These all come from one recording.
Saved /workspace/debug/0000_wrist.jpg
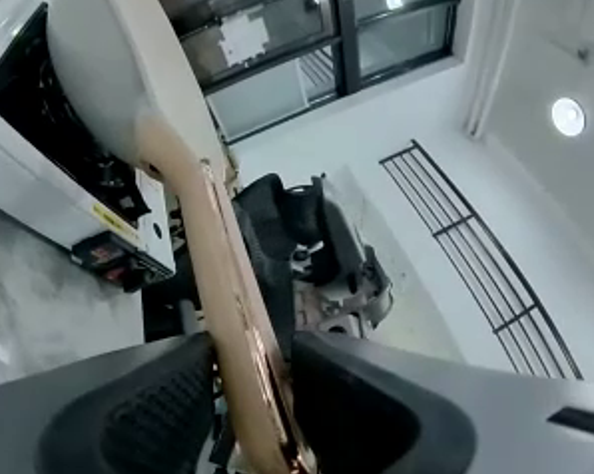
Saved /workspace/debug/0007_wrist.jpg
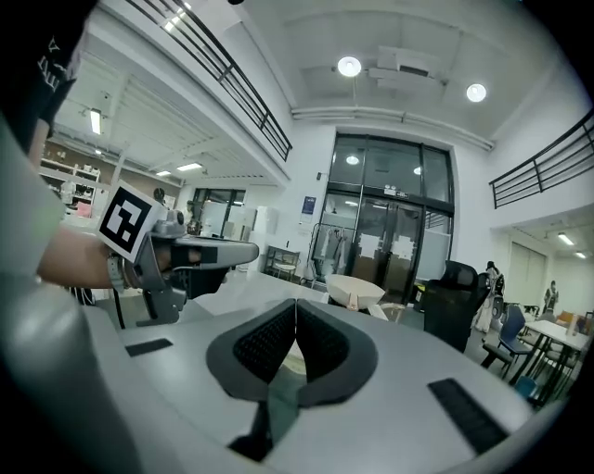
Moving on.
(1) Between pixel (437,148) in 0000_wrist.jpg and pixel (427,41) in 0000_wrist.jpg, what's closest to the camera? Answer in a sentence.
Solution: Comparing pixel (437,148) in 0000_wrist.jpg with pixel (427,41) in 0000_wrist.jpg, the nearer to the camera is pixel (427,41) in 0000_wrist.jpg.
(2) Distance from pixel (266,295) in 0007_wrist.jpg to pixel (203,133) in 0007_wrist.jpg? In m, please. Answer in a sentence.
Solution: Taking depth into account, pixel (203,133) in 0007_wrist.jpg and pixel (266,295) in 0007_wrist.jpg are 3.14 m apart.
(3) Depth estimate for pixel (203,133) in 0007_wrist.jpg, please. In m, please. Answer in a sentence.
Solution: Relative to the camera, pixel (203,133) in 0007_wrist.jpg sits at a depth of 2.09 m.
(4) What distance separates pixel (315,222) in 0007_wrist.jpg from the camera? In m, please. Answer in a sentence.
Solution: Pixel (315,222) in 0007_wrist.jpg is at a depth of 3.34 m.
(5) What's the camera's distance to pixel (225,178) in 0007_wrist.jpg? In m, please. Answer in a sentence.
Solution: Pixel (225,178) in 0007_wrist.jpg is at a depth of 4.46 m.
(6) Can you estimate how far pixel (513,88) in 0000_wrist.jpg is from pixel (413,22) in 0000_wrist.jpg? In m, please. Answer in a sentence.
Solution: The Euclidean distance from pixel (413,22) in 0000_wrist.jpg to pixel (513,88) in 0000_wrist.jpg measures 1.97 m.
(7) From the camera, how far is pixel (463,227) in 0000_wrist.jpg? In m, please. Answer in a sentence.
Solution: The depth at pixel (463,227) in 0000_wrist.jpg is 4.11 m.
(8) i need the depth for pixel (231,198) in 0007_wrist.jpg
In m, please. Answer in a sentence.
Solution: In camera coordinates, pixel (231,198) in 0007_wrist.jpg has a depth of 4.73 m.
